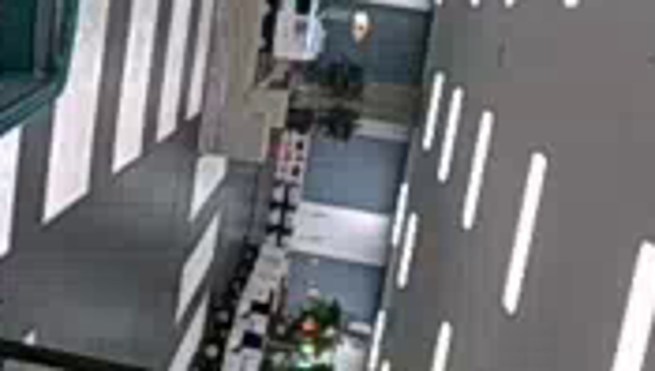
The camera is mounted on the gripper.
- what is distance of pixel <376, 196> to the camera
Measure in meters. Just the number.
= 13.71
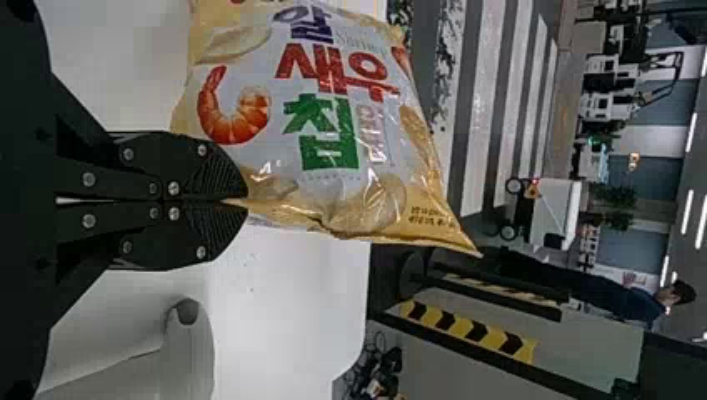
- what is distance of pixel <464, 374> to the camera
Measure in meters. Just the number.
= 2.13
